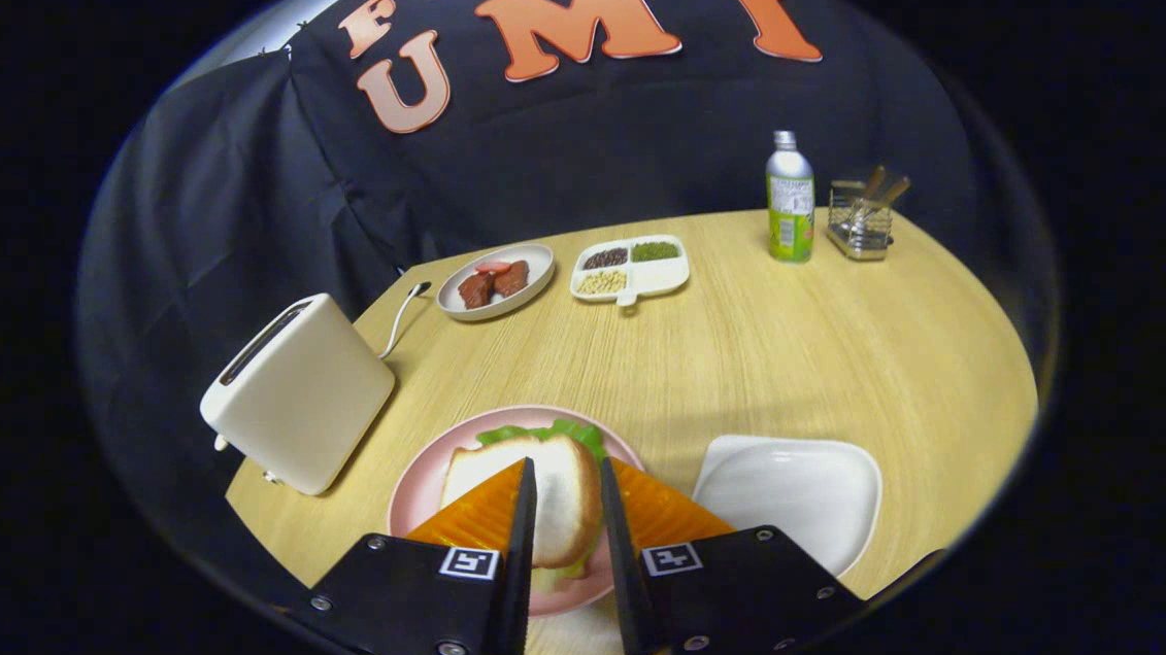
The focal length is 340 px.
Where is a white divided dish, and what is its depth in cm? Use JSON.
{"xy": [659, 275], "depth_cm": 41.2}
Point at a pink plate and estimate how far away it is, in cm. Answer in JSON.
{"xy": [415, 500], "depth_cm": 23.0}
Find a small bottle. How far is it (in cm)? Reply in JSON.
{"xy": [787, 165], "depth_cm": 28.7}
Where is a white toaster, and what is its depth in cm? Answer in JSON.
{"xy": [296, 397], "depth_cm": 24.9}
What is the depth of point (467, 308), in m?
0.497
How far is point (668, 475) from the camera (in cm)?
22.6
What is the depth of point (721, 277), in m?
0.391
